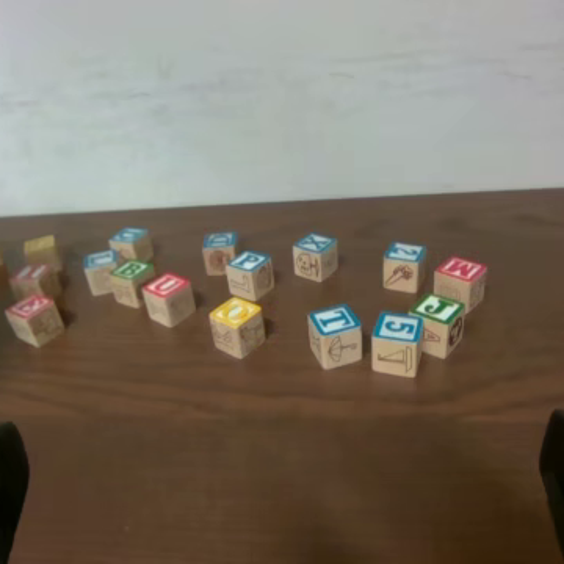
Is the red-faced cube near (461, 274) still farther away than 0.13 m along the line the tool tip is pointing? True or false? True
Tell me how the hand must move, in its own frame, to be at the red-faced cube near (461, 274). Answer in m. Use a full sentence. In the end effector's own frame, reaching the red-faced cube near (461, 274) takes a move of 0.141 m to the right, 0.086 m down and 0.283 m forward.
